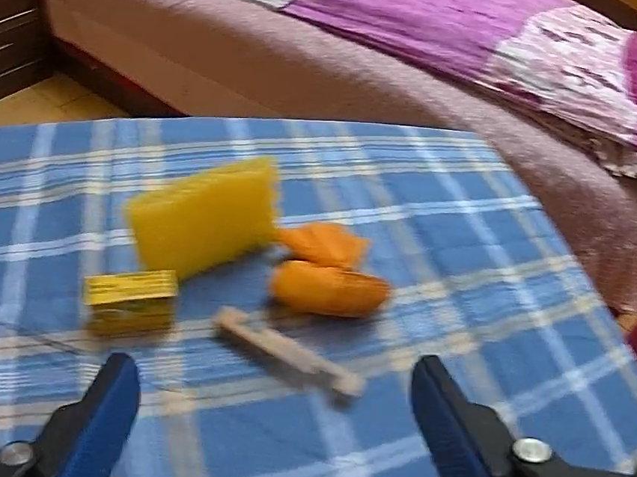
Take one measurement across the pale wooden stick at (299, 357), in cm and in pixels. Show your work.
Physical size ≈ 7.9 cm
Opposite edges: (216, 313), (362, 391)
Size in the image = √((362 - 216)² + (391 - 313)²) = 166 px
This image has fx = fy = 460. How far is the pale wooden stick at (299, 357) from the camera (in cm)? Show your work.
Depth = focal length × physical size / size in the image = 460 × 7.9 / 166 = 21.9 cm
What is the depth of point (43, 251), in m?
0.24
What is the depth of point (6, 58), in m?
1.30
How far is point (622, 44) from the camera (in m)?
1.03
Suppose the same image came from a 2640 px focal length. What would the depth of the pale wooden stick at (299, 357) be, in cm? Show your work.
Depth = focal length × physical size / size in the image = 2640 × 7.9 / 166 = 125.6 cm
